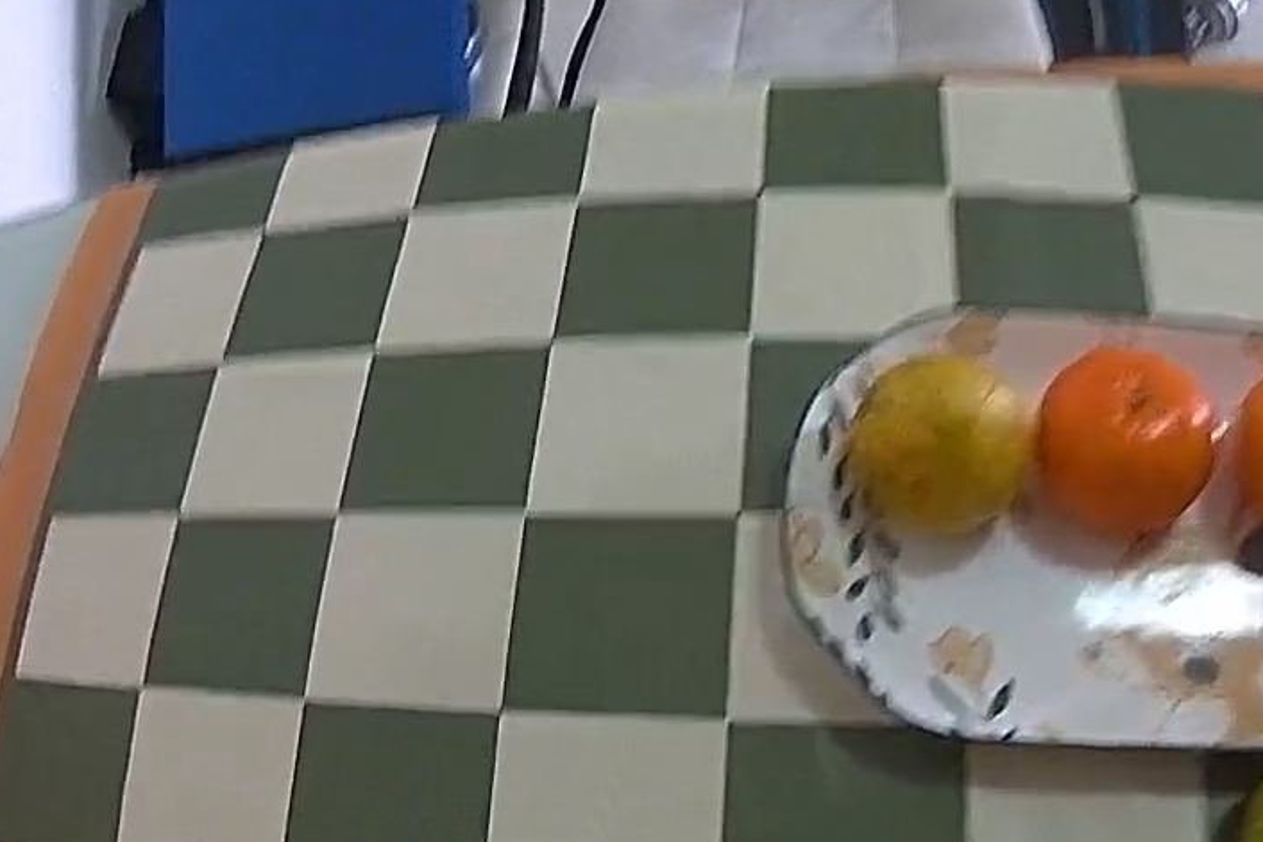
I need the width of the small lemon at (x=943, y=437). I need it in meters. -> 0.057 m.
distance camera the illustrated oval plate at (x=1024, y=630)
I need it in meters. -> 0.358 m.
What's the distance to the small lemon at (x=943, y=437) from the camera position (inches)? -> 13.1 in.
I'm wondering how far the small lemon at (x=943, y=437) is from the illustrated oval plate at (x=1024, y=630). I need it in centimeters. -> 7.3 cm.
